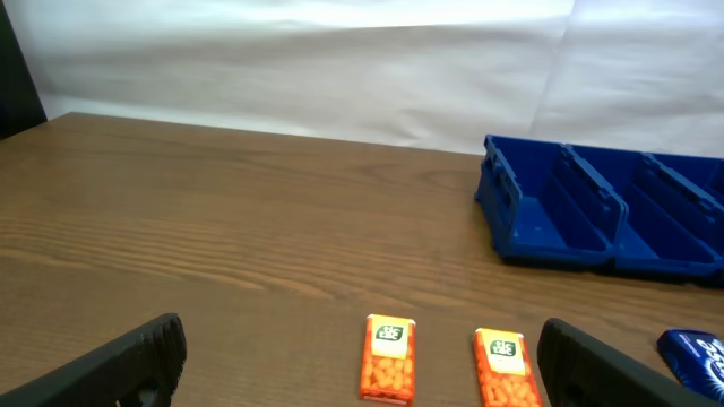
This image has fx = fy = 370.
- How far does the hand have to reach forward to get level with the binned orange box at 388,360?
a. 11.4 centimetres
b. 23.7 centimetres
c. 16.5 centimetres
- a.
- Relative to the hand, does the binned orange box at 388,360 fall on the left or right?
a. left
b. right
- b.
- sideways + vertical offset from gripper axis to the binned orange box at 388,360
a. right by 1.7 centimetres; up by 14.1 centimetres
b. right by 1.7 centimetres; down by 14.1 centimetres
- b.
